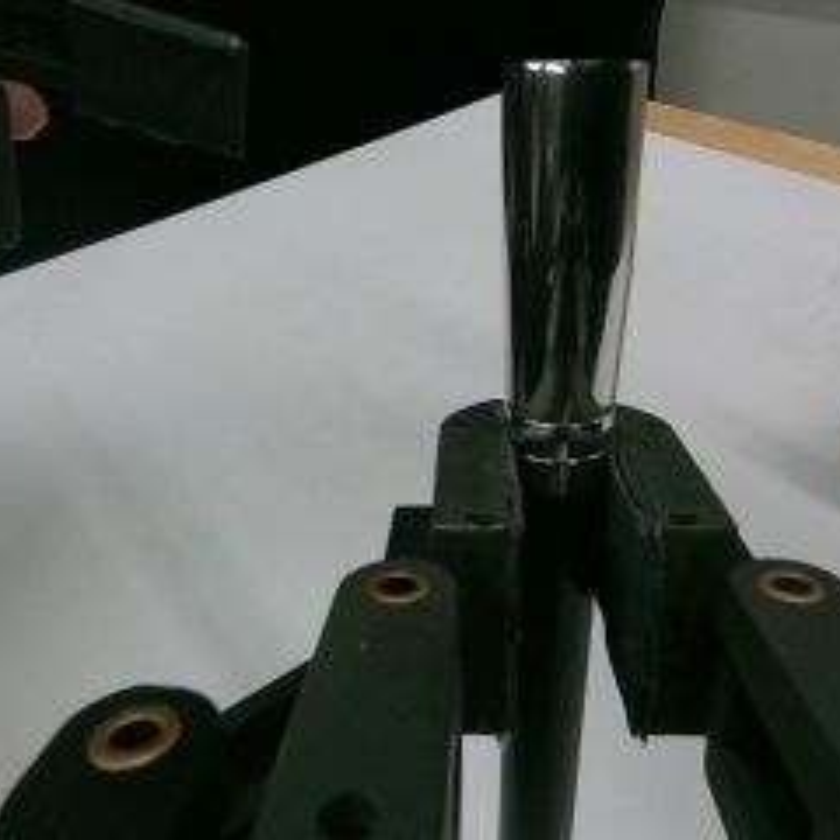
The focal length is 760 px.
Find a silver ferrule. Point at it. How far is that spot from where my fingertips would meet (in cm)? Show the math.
Where the fingertips would meet: pixel (544, 464), depth ≈ 11.2 cm
Silver ferrule: pixel (572, 99), depth ≈ 6.8 cm
Ahead = object depth − fingertip depth = 6.8 − 11.2 = -4.4 cm
Right of the fingertips ≈ -0.1 cm
Down from the fingertips ≈ -3.5 cm
Straight-line distance = √(ahead² + right² + down²) = √((-4.4)² + (-0.1)² + (-3.5)²) = 5.6 cm
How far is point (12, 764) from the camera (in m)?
0.216
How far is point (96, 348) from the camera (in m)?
0.383
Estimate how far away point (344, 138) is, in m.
1.281
